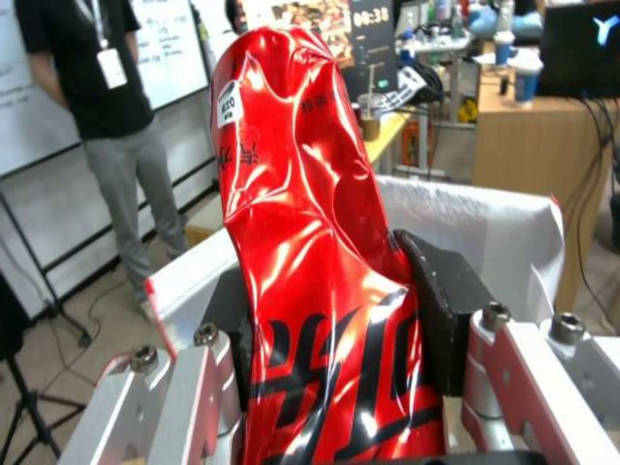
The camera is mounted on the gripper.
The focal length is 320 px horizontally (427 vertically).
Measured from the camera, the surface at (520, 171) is 43.0 inches away.
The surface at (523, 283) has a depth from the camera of 9.6 inches.
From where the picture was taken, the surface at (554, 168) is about 41.3 inches away.
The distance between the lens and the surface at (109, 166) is 53.7 inches.
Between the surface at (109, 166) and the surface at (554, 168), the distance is 68.5 inches.
